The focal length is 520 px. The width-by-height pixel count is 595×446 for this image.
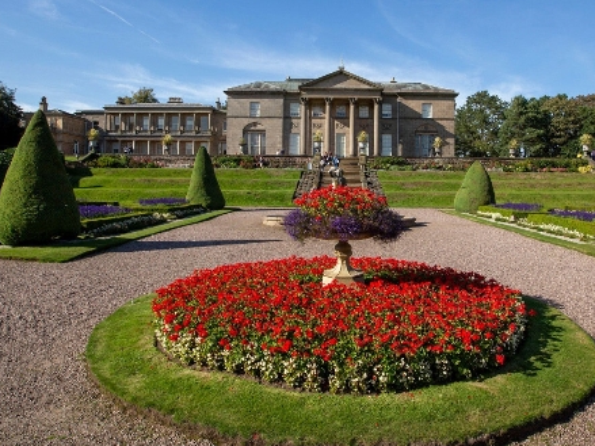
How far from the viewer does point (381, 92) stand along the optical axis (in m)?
50.3

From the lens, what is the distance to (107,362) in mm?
5778

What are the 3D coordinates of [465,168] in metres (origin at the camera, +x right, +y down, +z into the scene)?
(14.06, -4.54, 42.49)

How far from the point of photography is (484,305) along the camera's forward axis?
606 cm

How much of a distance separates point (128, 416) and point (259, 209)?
23.5m

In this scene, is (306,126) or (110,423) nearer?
(110,423)

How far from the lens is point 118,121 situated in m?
71.9

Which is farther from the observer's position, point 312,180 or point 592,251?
point 312,180

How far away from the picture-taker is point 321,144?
52323 mm

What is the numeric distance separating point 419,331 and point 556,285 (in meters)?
5.41

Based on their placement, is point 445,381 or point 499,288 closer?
point 445,381

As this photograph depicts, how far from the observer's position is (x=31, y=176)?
536 inches

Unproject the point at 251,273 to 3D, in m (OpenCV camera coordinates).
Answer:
(-0.68, 0.75, 7.97)

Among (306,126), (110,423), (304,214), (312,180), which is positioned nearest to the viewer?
(110,423)

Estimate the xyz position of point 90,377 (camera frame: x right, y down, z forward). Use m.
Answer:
(-2.11, 1.58, 5.58)

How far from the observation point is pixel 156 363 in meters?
5.60

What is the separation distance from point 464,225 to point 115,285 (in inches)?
559

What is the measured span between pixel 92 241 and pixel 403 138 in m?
42.8

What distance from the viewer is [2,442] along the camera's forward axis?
4.36 m

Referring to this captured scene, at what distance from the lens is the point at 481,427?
407 cm

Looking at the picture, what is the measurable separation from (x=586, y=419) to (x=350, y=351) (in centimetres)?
217

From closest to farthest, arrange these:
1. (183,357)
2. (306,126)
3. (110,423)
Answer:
(110,423), (183,357), (306,126)

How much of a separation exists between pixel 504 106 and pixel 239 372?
260ft
